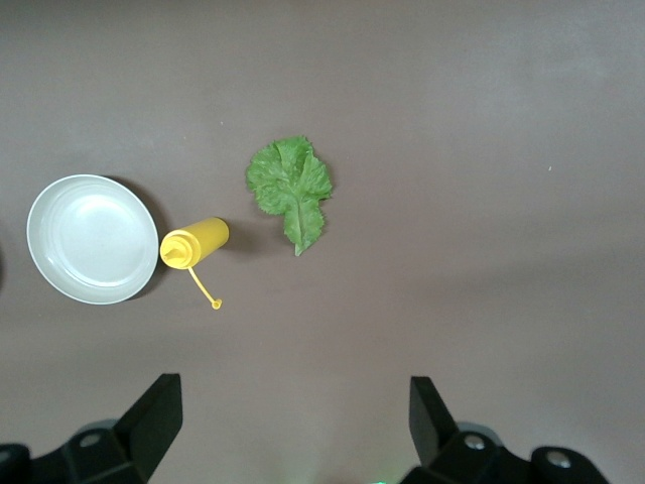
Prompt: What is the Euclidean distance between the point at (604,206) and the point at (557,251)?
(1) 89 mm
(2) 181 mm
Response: (1)

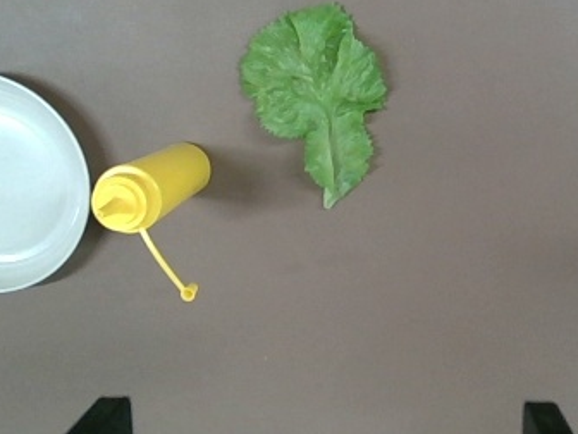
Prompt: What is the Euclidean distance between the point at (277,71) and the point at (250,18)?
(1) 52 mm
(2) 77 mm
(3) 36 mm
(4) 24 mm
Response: (1)

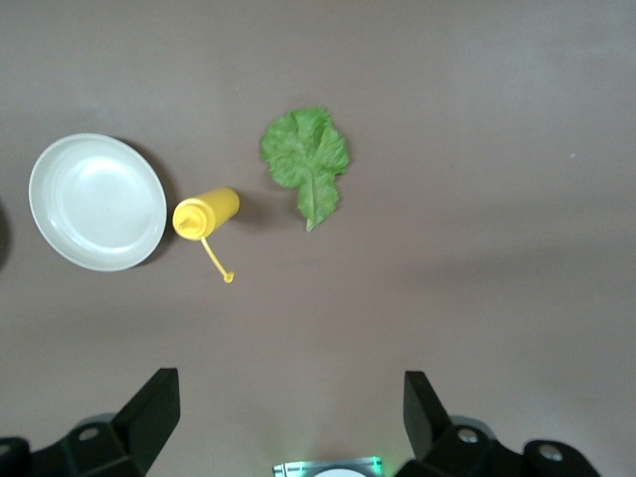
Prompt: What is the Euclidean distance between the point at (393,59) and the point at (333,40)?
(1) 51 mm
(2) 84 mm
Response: (2)

